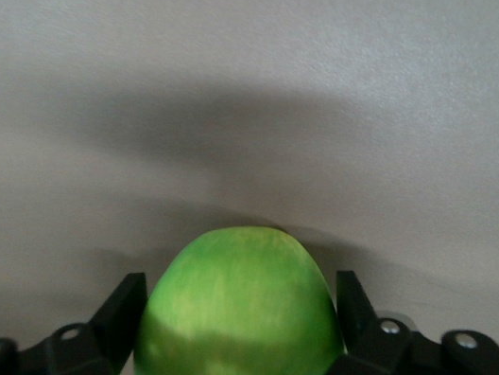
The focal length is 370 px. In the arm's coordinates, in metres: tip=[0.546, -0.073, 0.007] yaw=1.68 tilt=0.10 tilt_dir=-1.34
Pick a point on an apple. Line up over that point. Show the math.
Apple: at (241, 304)
Spot straight below the gripper: (243, 277)
Gap right in the image ~ 0.008 m
Gap up in the image ~ 0.017 m (measured in the arm's xy plane; from this camera angle, the point appears below the landing spot)
Image right, in the arm's axes = (cos(yaw), sin(yaw)) = (cos(1.68), sin(1.68)) = (-0.109, 0.994)
Image up, in the arm's axes = (-sin(yaw), cos(yaw)) = (-0.994, -0.109)
Move = gap right * image right + gap up * image up = 0.008 * (-0.109, 0.994) + 0.017 * (-0.994, -0.109) = (-0.018, 0.006) m
New position = tip + move = (0.546, -0.073) + (-0.018, 0.006) = (0.528, -0.067) m
Distance to move = sqrt((-0.018)**2 + 0.006**2) = 0.019 m
Lined up to begin with (within 0.02 m)? 0.019 < 0.02, so yes
